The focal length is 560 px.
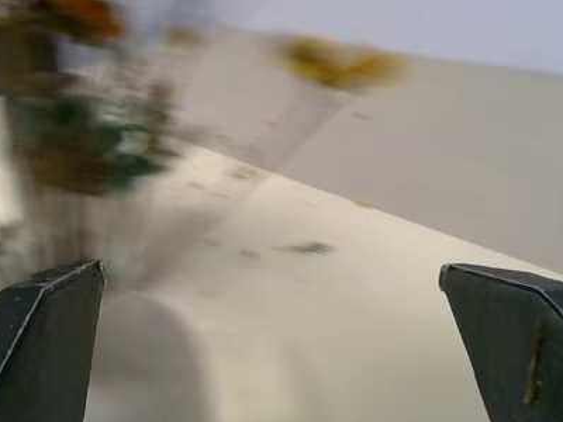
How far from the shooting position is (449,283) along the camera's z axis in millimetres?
106

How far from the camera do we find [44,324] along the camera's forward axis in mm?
70

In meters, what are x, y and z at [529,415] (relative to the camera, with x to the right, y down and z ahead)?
(0.034, 0.028, 0.079)

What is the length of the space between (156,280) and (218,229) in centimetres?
7.2

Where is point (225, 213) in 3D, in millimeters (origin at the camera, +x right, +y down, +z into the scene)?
(-45, 2, 439)

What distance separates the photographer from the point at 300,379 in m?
0.297

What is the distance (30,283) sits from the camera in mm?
78

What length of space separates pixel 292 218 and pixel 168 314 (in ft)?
0.447

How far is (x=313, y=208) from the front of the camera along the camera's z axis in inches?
17.65

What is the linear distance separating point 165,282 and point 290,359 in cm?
10.6

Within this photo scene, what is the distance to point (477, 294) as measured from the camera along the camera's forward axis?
0.095m

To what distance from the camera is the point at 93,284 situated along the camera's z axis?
0.321 ft

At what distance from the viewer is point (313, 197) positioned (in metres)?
0.464

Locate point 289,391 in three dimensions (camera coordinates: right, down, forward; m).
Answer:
(0.004, 0.095, 0.291)

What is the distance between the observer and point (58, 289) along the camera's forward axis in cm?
7.8
